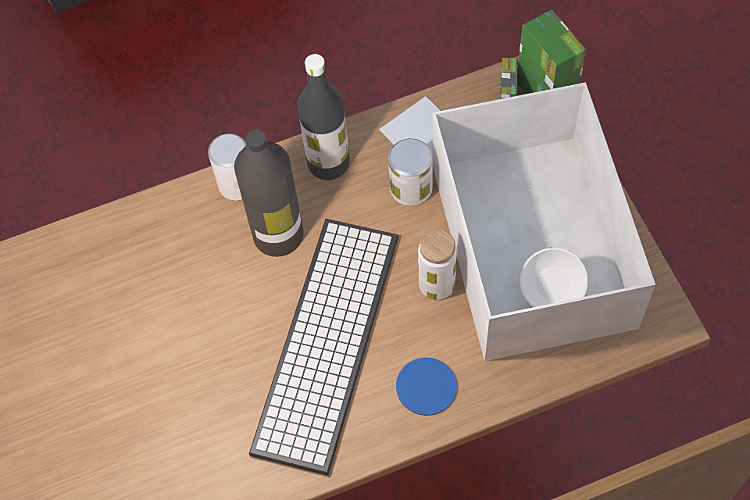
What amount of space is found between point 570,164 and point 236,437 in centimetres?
74.9

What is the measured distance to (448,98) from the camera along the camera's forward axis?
89.47 inches

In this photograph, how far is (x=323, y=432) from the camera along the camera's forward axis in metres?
1.977

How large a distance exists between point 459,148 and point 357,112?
1.123 metres

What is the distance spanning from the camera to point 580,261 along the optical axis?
6.640 ft

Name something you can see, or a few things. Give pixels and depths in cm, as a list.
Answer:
- coaster (426, 386): 201.9 cm

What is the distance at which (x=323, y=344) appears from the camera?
204.5cm

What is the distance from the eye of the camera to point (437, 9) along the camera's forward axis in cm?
340.1

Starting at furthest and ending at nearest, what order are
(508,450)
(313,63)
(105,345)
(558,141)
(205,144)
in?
1. (205,144)
2. (508,450)
3. (558,141)
4. (105,345)
5. (313,63)

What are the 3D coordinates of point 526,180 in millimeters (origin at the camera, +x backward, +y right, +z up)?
(-2186, 265, 122)

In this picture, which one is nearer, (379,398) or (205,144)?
(379,398)

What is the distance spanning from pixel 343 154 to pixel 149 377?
1.642ft

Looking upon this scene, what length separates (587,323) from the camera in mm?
1987

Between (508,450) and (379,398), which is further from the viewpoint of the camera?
(508,450)

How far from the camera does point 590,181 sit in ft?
7.094

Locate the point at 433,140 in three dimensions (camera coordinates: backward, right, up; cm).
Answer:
(-211.4, 10.0, 18.5)

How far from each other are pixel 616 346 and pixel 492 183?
36.3 cm

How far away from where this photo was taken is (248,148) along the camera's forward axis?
1.897 metres
